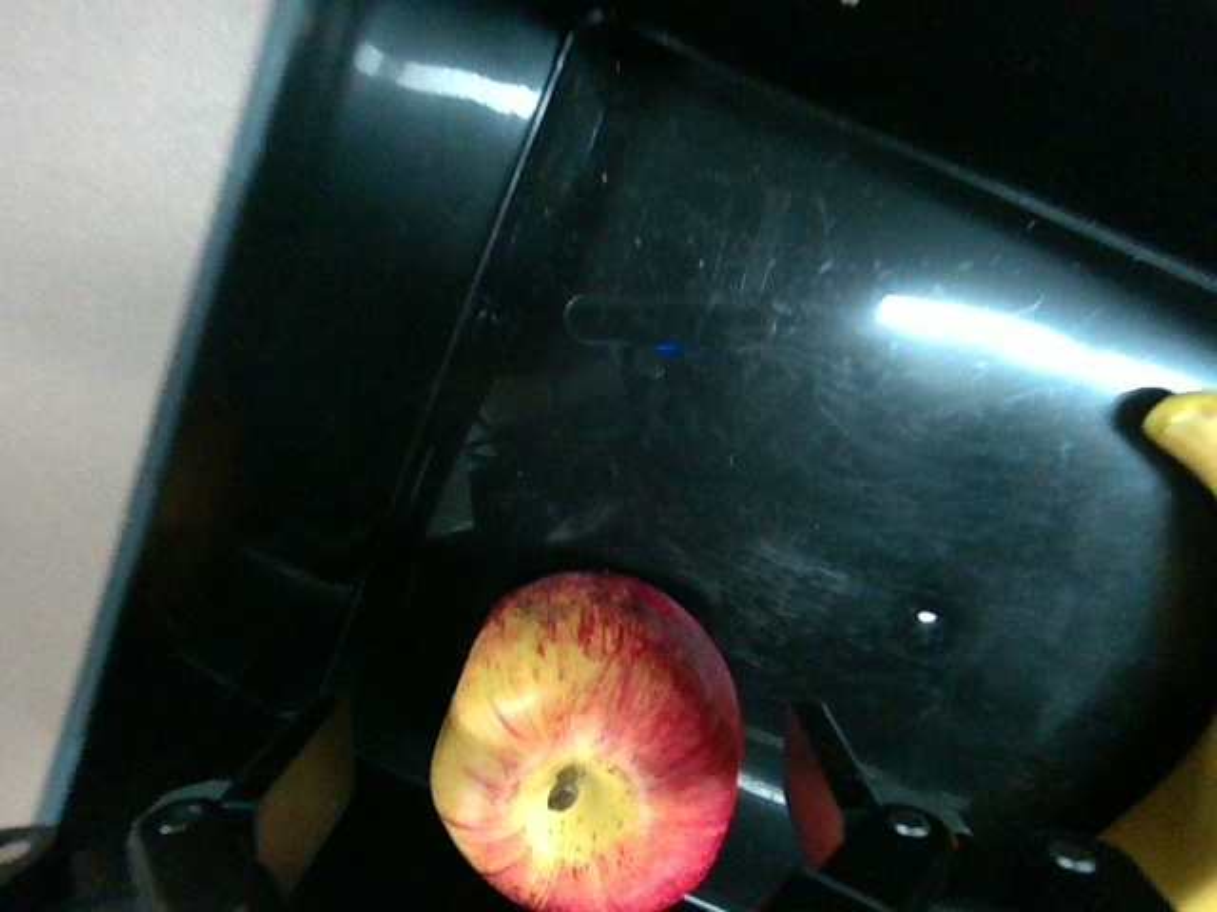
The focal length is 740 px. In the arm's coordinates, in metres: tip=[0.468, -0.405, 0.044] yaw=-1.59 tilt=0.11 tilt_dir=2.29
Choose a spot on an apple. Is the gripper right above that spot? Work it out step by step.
Apple: at (592, 741)
Going straight down, the gripper lands at: (568, 742)
Gap right in the picture: about 0.008 m
Gap up in the picture: about 0.010 m
Picture right, in the arm's axes = (cos(yaw), sin(yaw)) = (cos(-1.59), sin(-1.59)) = (-0.019, -1.000)
Picture up, in the arm's axes = (-sin(yaw), cos(yaw)) = (1.000, -0.019)
Move = gap right * picture right + gap up * picture up = 0.008 * (-0.019, -1.000) + 0.010 * (1.000, -0.019) = (0.010, -0.008) m
New position = tip + move = (0.468, -0.405) + (0.010, -0.008) = (0.478, -0.413) m
Distance to move = sqrt(0.010^2 + (-0.008)^2) = 0.013 m
Lined up (within 0.02 m)? 0.013 < 0.02, so yes
